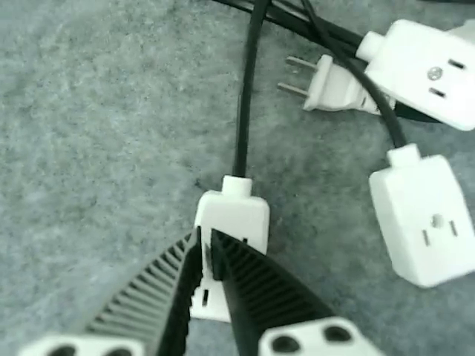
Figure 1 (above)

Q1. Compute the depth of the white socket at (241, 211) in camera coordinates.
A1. ~12.6 cm.

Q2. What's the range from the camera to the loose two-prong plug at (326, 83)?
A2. ~15.0 cm.

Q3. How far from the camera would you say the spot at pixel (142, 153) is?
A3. ~15.8 cm.

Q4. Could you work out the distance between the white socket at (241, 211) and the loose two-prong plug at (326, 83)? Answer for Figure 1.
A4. ~7.1 cm.

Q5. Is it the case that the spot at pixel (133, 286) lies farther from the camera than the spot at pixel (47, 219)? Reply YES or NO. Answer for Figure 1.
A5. NO.

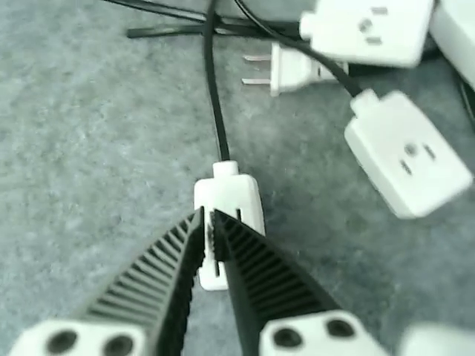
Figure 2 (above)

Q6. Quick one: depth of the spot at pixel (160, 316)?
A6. ~7.9 cm.

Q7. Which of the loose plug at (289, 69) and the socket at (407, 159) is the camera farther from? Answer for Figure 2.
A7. The loose plug.

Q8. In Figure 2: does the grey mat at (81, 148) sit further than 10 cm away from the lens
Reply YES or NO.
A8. YES.

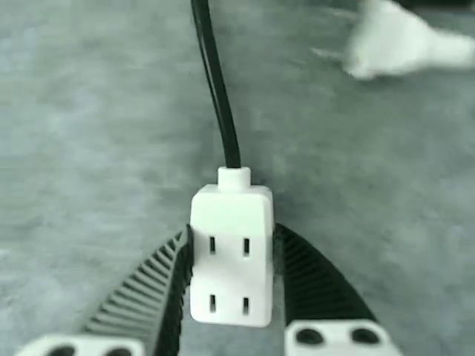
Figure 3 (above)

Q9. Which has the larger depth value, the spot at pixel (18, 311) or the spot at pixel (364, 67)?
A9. The spot at pixel (18, 311).

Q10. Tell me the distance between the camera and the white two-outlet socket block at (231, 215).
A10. ~11.4 cm.

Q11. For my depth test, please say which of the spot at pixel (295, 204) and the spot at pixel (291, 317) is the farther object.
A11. The spot at pixel (295, 204).

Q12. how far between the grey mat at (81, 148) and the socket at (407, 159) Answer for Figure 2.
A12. ~18.3 cm.

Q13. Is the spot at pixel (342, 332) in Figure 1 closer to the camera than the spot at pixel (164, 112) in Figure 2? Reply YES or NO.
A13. YES.

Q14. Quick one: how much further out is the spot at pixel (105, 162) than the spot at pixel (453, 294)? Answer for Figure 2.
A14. ~5.2 cm.

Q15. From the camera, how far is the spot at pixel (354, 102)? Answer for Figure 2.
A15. ~16.5 cm.

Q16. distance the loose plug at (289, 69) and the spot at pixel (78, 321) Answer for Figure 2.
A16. ~15.8 cm.

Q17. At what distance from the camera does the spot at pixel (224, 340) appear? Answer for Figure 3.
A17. ~14.5 cm.

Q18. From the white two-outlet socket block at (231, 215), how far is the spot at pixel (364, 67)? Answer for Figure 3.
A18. ~6.5 cm.

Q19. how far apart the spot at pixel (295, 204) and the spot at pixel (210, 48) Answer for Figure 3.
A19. ~6.4 cm.

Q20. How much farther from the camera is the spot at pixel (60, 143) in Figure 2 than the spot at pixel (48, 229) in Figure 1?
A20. 6.0 cm.

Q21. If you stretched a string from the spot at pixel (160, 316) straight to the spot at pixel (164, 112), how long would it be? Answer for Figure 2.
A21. ~15.0 cm.

